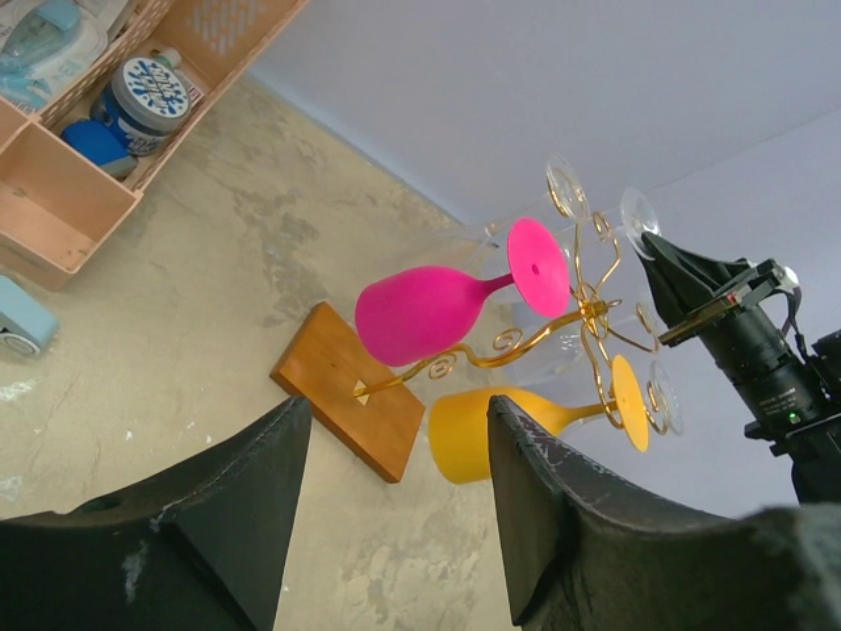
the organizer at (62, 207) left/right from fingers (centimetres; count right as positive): -29.4
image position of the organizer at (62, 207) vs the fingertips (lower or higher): higher
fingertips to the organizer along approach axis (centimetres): 27.4
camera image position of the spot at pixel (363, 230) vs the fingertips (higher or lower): higher
